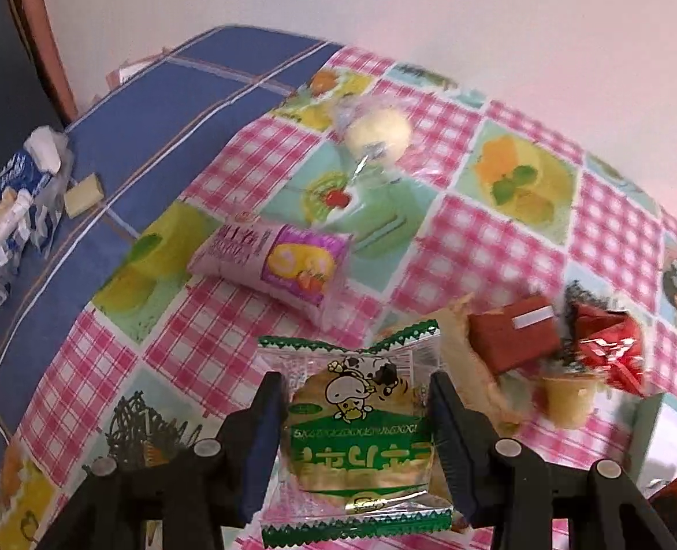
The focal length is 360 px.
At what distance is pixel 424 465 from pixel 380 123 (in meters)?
0.257

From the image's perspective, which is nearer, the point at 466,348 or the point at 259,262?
the point at 466,348

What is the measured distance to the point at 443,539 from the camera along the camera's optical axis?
0.167 meters

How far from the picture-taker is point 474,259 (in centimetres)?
26.2

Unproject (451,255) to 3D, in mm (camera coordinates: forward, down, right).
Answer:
(263, -15, 86)

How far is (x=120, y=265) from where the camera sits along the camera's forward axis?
24.6 cm

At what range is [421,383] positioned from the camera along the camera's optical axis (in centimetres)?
10.6

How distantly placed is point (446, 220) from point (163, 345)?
236 mm

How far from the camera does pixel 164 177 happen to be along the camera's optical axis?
0.292m

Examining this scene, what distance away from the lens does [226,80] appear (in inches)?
14.62

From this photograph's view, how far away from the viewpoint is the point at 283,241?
0.215 metres

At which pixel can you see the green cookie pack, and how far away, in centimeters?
(357, 448), 9.6 centimeters

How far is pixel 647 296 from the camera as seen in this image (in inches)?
9.86

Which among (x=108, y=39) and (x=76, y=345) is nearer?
(x=76, y=345)

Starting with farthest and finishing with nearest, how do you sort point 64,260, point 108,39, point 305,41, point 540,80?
point 108,39
point 305,41
point 540,80
point 64,260

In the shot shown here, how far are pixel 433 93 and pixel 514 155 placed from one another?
0.380 ft

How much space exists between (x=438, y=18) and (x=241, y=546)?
1.694 ft

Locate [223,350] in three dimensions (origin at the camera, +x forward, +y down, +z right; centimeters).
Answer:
(22.1, 4.9, -7.6)
